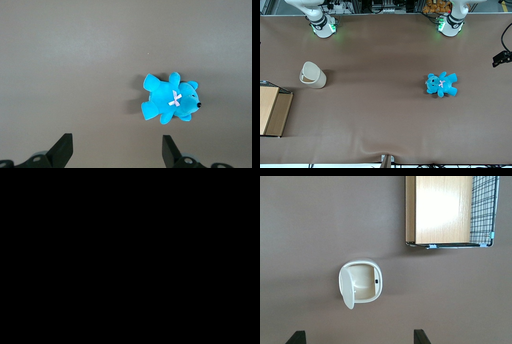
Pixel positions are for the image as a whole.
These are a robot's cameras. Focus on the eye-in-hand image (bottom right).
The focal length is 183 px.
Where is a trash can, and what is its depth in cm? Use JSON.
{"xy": [364, 281], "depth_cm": 69.5}
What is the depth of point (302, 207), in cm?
66.0
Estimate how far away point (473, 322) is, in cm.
73.1
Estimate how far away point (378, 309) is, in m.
0.72
